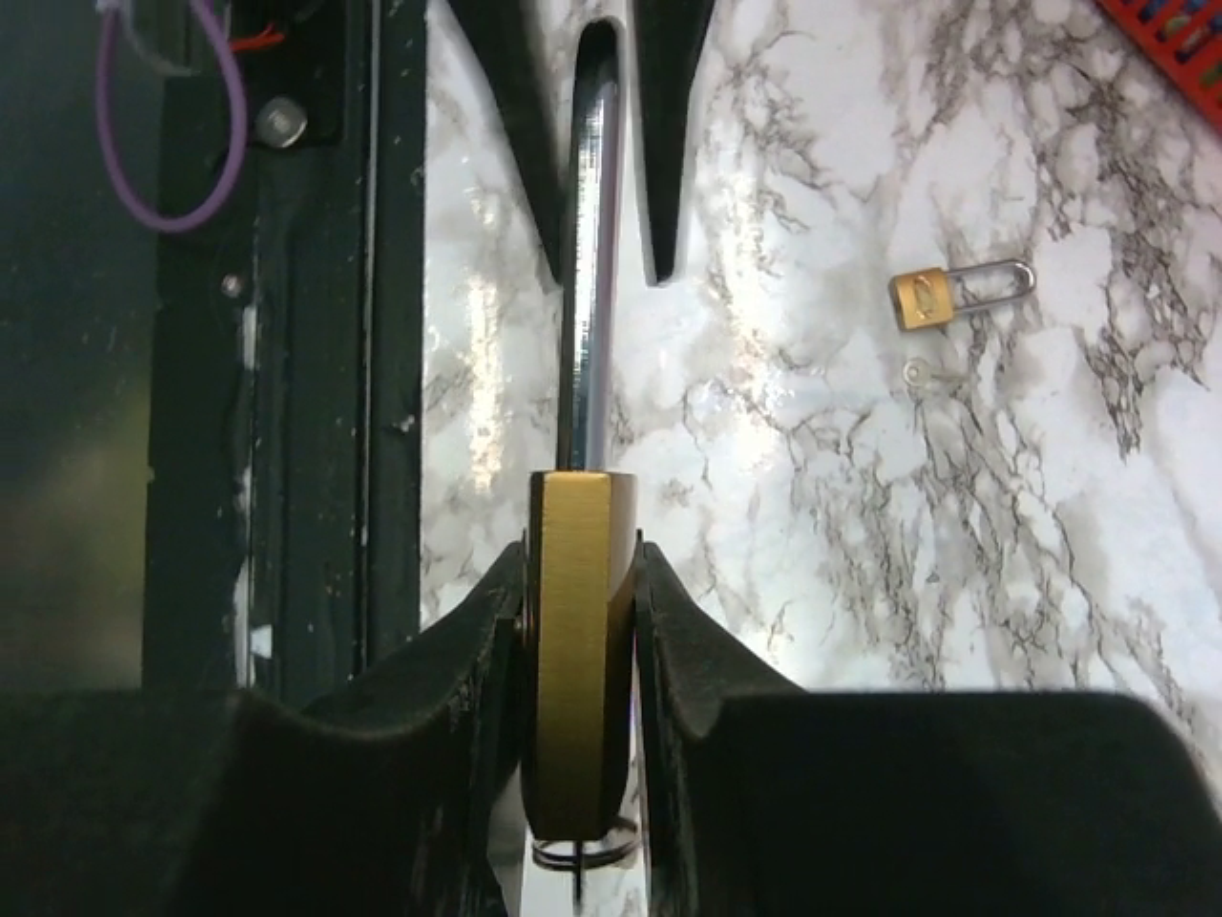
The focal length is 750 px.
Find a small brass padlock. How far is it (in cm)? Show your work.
Location: (923, 297)
Edge pixels: (893, 306), (1033, 274)
Size in the image = √((1033 − 893)² + (306 − 274)²) = 144 px
Physical size ≈ 8.0 cm
Distance from the camera = focal length × physical size / size in the image = 750 × 8.0 / 144 = 41.7 cm
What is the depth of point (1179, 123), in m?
0.41
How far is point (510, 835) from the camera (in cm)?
11.2
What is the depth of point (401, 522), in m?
0.42
